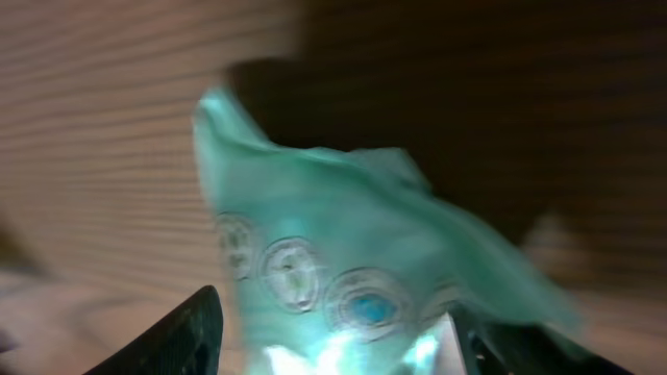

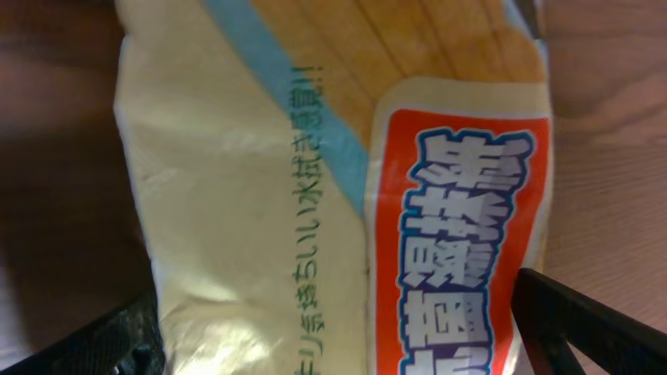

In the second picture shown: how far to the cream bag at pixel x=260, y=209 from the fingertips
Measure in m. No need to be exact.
0.03

